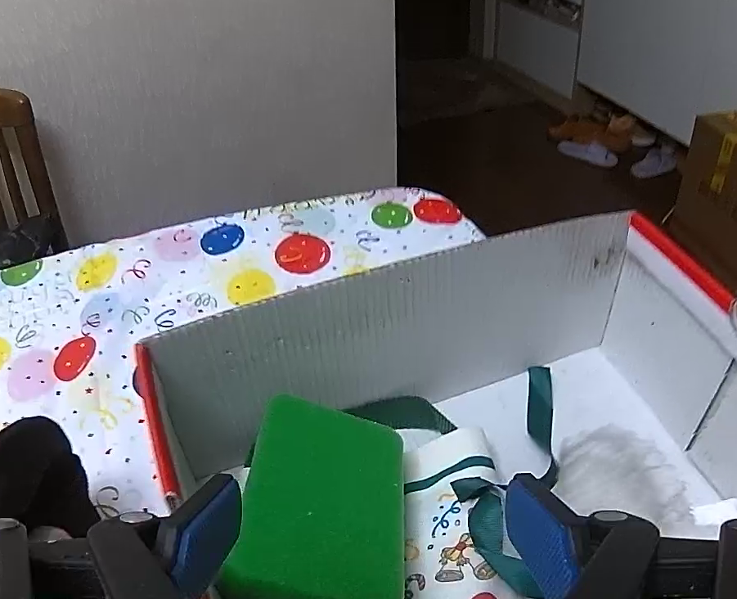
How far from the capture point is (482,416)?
0.349 meters

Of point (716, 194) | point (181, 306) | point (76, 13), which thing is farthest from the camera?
point (716, 194)

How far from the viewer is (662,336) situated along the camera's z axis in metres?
0.325

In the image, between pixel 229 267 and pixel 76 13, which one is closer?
pixel 229 267

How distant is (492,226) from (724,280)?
73.2 cm

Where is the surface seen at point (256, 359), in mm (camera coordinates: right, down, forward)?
(-53, 28, 288)

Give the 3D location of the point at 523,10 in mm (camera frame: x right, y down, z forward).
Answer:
(707, -1349, 2556)

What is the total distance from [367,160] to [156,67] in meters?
0.519

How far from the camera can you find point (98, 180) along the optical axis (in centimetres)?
112.2

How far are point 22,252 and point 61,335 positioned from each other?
2.084 feet

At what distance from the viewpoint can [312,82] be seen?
1.188 metres

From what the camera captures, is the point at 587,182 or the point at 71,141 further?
the point at 587,182

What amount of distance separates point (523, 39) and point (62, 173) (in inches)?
89.00

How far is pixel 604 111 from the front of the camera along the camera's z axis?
7.749 feet

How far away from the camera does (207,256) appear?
485 mm

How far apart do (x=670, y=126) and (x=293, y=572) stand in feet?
7.232

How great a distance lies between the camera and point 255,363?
0.946 feet

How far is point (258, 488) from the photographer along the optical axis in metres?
0.236

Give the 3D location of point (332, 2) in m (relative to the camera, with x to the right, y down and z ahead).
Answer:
(-0.071, -0.579, 1.095)

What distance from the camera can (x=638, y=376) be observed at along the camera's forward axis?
0.354 metres

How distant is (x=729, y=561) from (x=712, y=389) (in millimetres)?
254

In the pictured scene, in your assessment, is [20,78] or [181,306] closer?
[181,306]

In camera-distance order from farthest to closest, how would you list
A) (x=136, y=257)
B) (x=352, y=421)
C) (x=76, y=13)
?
(x=76, y=13)
(x=136, y=257)
(x=352, y=421)
